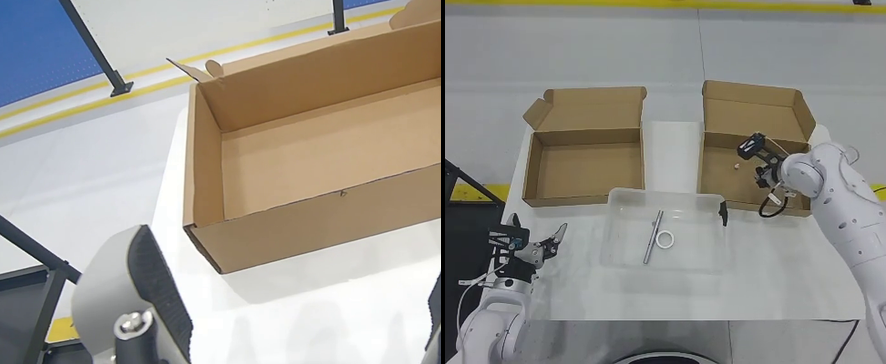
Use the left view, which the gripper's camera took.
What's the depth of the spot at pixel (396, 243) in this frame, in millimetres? Depth: 221 mm.
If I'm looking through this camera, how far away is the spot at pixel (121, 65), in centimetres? Around 187.2 cm.
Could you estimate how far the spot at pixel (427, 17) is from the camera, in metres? Its depth is about 0.388 m.
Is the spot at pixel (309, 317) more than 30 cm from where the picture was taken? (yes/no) No.
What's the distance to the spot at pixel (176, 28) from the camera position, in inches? Depth: 69.8 in.
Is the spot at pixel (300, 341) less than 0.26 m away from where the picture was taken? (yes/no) Yes.
